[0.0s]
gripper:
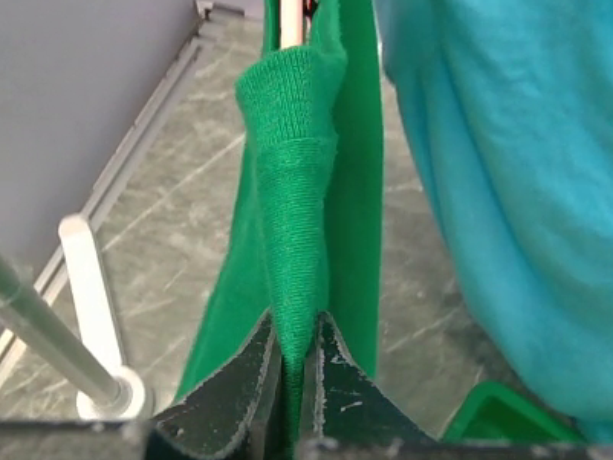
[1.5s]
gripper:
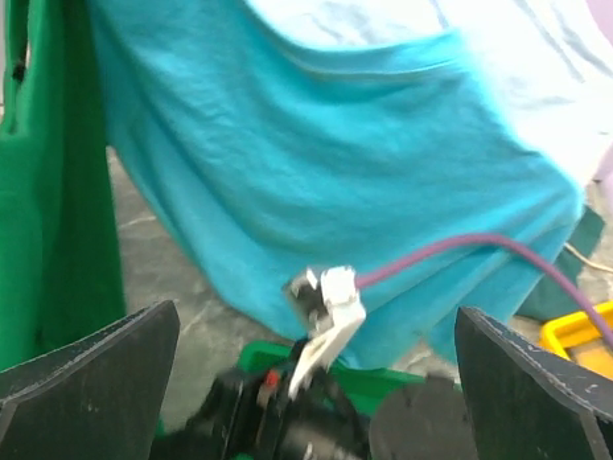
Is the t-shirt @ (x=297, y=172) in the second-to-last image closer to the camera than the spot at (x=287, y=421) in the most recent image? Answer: yes
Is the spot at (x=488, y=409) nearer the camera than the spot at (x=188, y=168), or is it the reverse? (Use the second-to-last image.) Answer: the spot at (x=488, y=409)
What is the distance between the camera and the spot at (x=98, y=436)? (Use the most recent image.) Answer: 10.2 centimetres
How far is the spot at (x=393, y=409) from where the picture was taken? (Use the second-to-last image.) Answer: 8.5 centimetres
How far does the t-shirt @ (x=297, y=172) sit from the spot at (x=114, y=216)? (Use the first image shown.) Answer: 53.1 centimetres
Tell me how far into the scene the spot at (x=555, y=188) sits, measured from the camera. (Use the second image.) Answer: 30.6 centimetres
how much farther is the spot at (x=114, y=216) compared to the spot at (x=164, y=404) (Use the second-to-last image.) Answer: 9.4 centimetres
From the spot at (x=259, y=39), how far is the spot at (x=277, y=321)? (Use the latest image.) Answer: 30.1 centimetres
